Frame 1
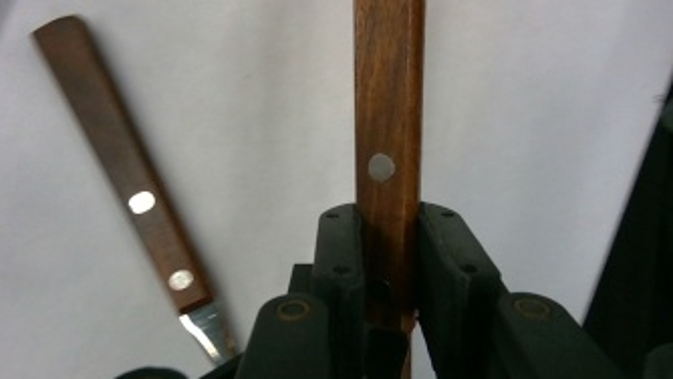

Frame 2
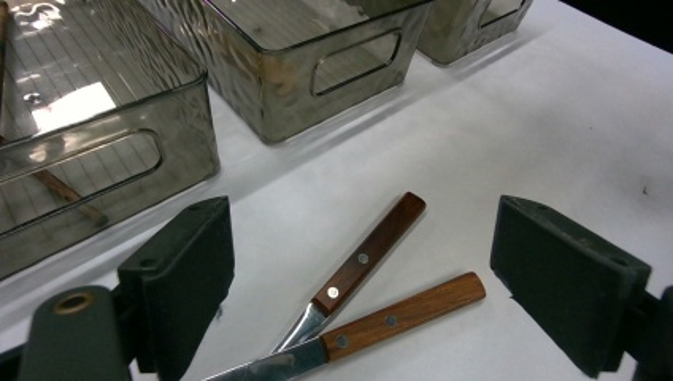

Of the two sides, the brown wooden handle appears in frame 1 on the left.
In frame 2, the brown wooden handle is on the right.
